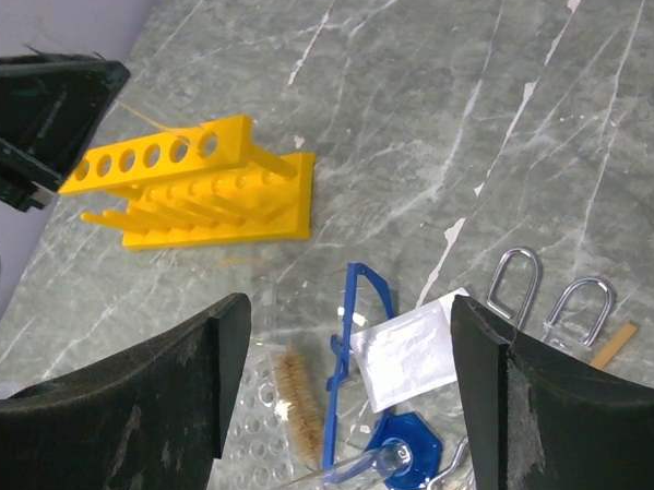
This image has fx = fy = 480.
Find the depth of point [49, 349]. Report lengths in centimeters. Return JSON. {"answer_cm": 58.7}
So how far is point [357, 346] from point [156, 258] in centimeters? Return JSON. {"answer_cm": 26.5}
Estimate how far from the lens point [547, 447] is. Report lengths in centimeters. Return JSON. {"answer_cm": 6.7}
quick check: point [156, 258] or point [357, 346] closer to cam? Return JSON. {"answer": "point [357, 346]"}
Estimate the distance that separates point [98, 430] and point [49, 349]. Report lengths in centimeters. Return JSON. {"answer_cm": 60.3}
